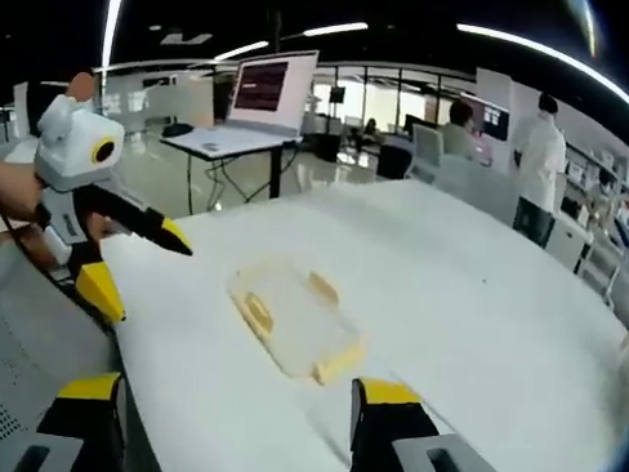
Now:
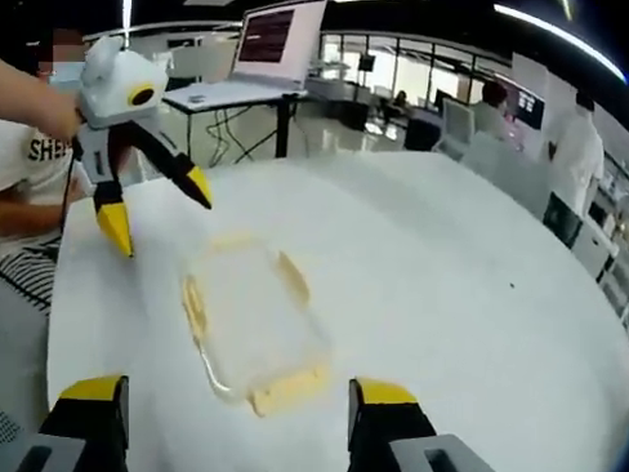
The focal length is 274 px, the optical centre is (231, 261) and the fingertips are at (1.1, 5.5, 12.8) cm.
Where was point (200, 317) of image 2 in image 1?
[265, 320]
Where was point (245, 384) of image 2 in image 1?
[304, 366]
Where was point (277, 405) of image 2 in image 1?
[332, 377]
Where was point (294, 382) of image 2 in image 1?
[340, 362]
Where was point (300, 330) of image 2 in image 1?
[334, 325]
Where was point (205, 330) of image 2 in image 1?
[271, 330]
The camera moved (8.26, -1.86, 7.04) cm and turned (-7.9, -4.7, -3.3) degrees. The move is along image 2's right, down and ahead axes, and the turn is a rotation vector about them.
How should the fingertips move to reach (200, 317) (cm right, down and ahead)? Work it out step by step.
Match in image 1: (265, 320)
Lens distortion: small
Corrected for the turn = (265, 320) rotated by (7.9, 4.7, 3.3) degrees = (285, 284)
Disparity in x = 285 − 200 = 85 px
Pixels from centre = 285 − 231 = 54 px
Depth = (focal length × move right − pixels from centre × move ahead) / disparity = (274 × 8.26 − 54 × 7.04) / 85 = (2263.24 − 380.16) / 85 = 1883.08 / 85 = 22.2 cm
Right of the camera ≈ -2.6 cm
Down from the camera ≈ 4.7 cm
Offset = (right, down, depth) − fingertips = (-2.6, 4.7, 22.2) − (1.1, 5.5, 12.8) = (-3.7, -0.8, 9.4) cm
Is that point where the fingertips would close? no
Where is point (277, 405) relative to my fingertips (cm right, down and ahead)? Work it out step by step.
Match in image 1: (332, 377)
Lens distortion: too large to triangulate
Depth ≈ 18.3 cm
Right of the camera ≈ 3.5 cm
Down from the camera ≈ 10.8 cm
Offset = (right, down, depth) − fingertips = (3.5, 10.8, 18.3) − (1.1, 5.5, 12.8) = (2.4, 5.3, 5.5) cm
Is that point where the fingertips would close? no
